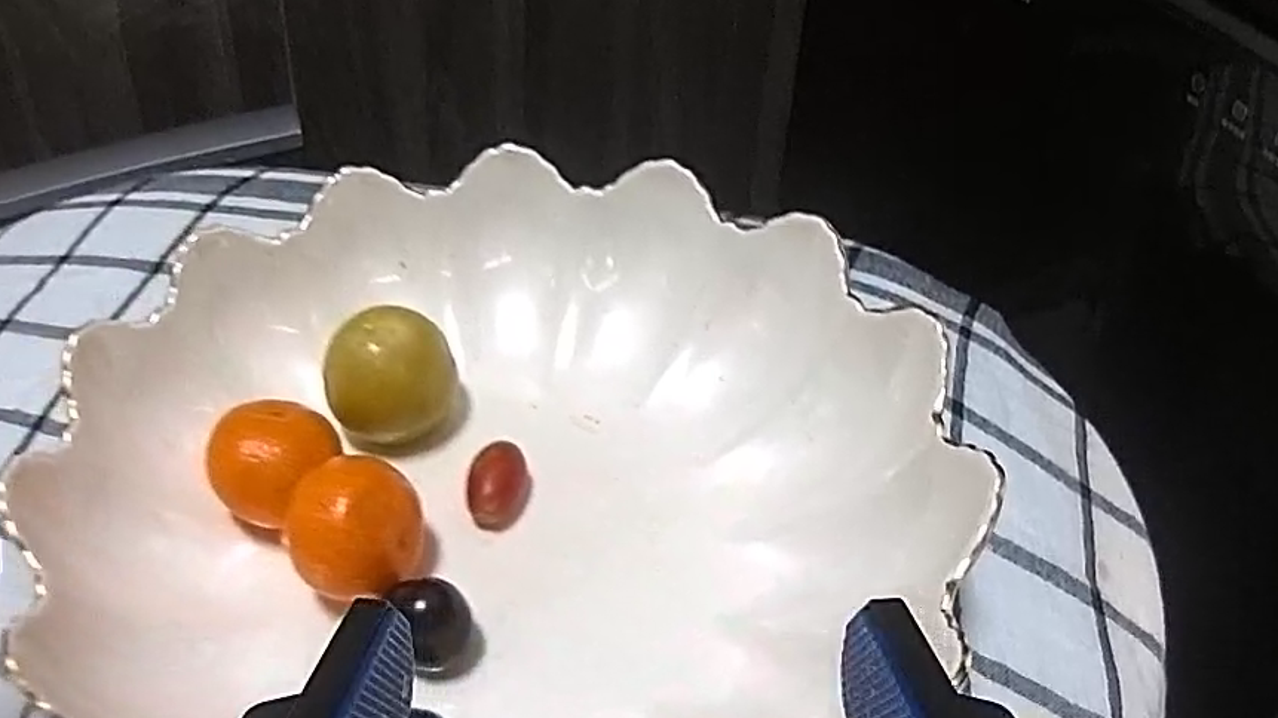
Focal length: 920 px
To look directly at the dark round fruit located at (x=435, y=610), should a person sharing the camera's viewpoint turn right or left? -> Left.
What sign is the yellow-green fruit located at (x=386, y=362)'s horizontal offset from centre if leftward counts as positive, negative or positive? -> Positive.
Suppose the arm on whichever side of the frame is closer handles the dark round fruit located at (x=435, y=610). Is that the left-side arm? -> Yes.
